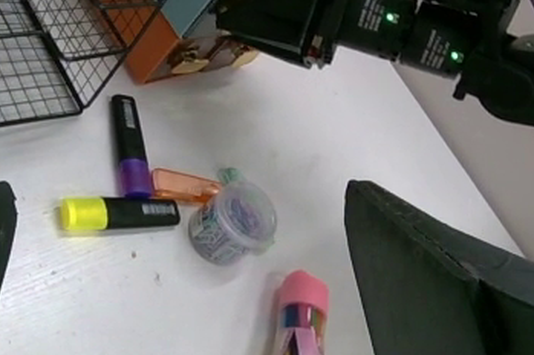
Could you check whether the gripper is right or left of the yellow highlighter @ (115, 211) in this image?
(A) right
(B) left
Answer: A
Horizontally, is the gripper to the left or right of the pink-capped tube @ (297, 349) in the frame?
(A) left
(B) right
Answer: A
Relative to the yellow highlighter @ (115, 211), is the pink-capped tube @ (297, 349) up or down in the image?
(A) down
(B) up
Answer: A
